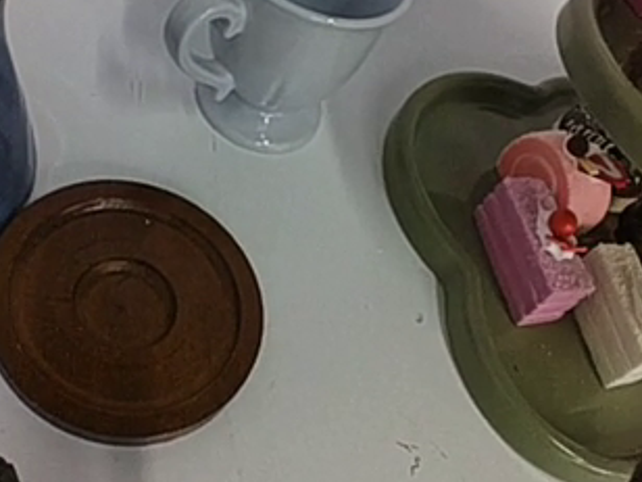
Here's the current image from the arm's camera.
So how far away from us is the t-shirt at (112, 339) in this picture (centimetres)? I can't see the t-shirt here.
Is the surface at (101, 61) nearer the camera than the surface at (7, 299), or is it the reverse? the surface at (7, 299)
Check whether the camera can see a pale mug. Yes
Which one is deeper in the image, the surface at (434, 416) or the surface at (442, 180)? The more distant is the surface at (442, 180).
